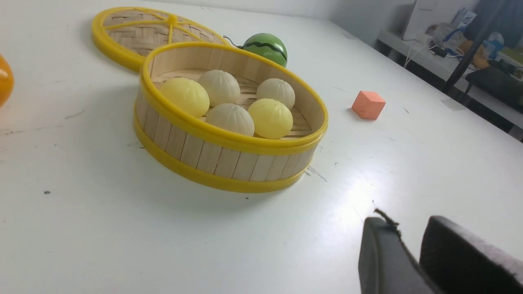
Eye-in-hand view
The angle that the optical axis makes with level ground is 33 deg.
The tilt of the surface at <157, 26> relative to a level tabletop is 17 deg.
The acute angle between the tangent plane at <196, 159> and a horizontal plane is 88 deg.
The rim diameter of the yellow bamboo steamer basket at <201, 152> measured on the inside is 8.4 in.
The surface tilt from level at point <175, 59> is 83 deg.
